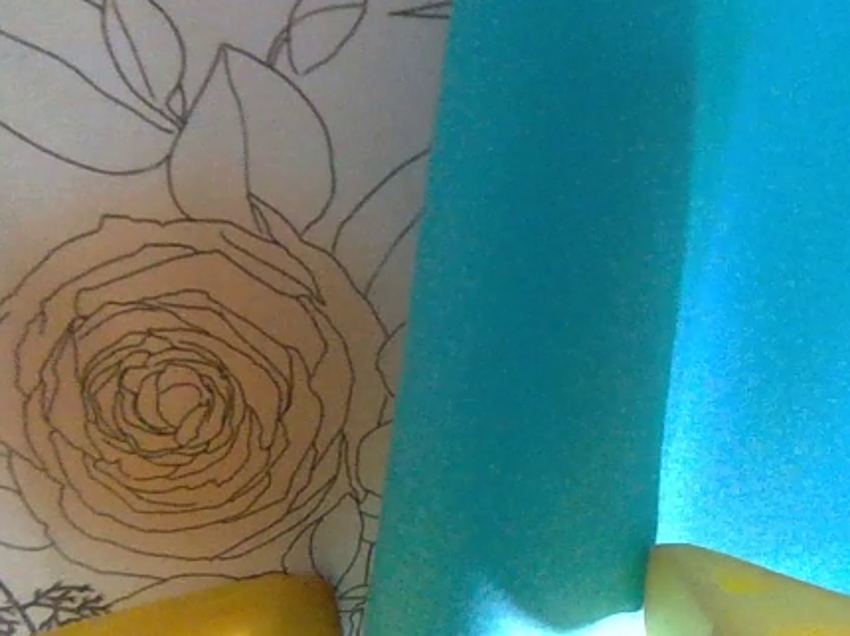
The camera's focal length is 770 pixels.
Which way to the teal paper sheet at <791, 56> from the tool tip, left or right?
Right.
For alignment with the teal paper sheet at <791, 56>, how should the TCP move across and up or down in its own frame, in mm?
Right by 32 mm, up by 61 mm.
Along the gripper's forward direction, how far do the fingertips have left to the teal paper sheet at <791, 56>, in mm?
About 11 mm.
